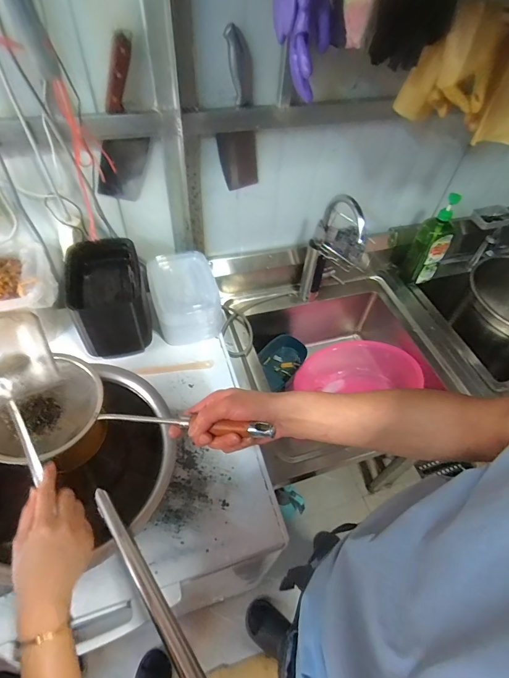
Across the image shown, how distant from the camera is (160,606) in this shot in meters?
0.42

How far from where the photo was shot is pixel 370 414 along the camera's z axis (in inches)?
17.77

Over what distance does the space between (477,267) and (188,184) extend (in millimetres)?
907

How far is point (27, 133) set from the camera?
0.62 meters

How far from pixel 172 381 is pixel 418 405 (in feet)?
1.65

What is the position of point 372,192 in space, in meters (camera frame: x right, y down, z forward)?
(0.322, -0.398, 0.994)

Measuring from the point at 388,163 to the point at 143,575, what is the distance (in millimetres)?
980

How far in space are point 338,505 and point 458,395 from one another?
1165 mm

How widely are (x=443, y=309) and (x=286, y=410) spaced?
0.89m

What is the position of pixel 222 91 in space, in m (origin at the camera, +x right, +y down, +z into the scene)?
(-0.059, -0.462, 0.681)

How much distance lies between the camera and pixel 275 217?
947 mm

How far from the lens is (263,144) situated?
780 millimetres

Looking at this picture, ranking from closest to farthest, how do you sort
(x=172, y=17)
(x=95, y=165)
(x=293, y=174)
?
1. (x=172, y=17)
2. (x=95, y=165)
3. (x=293, y=174)

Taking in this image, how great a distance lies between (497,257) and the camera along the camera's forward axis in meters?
1.10

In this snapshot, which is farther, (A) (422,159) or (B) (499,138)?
(A) (422,159)

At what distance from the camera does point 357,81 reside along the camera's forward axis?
2.237 feet

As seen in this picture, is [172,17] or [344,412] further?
[172,17]

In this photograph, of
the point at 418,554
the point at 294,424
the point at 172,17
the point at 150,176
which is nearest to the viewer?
the point at 418,554

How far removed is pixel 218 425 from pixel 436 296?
3.123ft

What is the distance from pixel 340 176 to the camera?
0.91 meters

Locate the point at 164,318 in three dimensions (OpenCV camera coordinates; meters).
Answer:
(-0.190, -0.042, 0.770)

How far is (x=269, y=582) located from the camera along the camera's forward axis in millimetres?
1250

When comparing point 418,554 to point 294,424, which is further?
point 294,424
